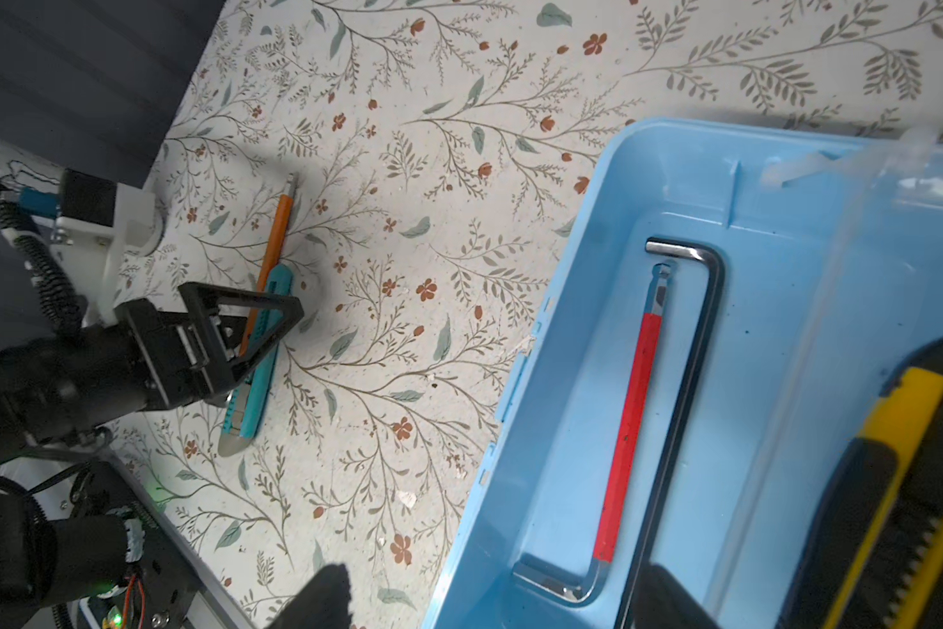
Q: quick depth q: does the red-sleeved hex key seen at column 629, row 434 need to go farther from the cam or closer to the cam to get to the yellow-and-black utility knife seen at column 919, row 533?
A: Closer
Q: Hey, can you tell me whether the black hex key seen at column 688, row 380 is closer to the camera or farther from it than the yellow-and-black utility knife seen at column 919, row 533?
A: Farther
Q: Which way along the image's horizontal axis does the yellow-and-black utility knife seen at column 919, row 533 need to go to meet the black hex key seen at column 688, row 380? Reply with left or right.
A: Left
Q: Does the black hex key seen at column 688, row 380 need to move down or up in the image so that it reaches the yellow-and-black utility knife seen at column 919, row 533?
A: Down
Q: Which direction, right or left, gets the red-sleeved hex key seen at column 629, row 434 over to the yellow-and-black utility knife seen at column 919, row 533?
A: Right
